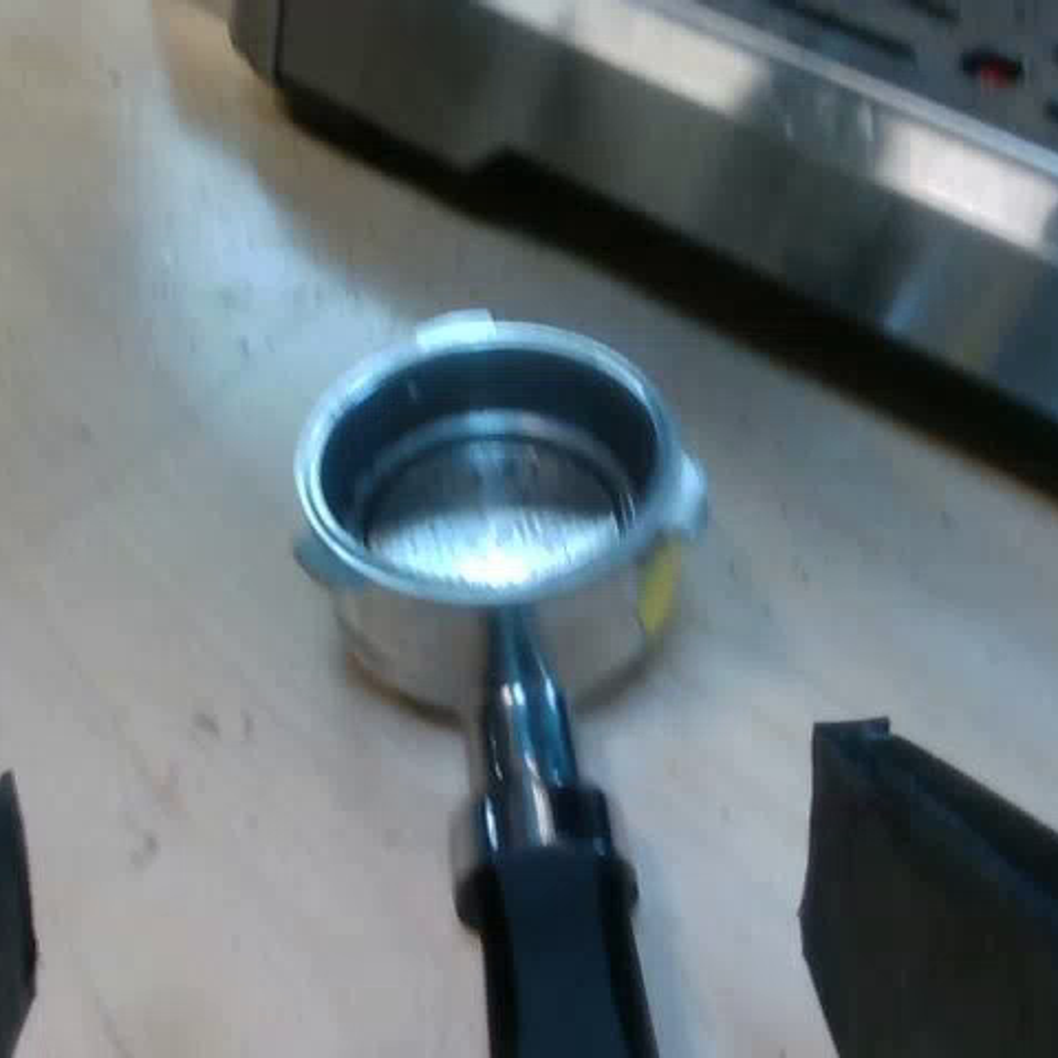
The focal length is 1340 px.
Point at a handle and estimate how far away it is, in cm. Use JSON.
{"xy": [547, 909], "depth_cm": 18.2}
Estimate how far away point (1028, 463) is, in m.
0.254
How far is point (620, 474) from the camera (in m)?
0.228
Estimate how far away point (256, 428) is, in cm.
26.9
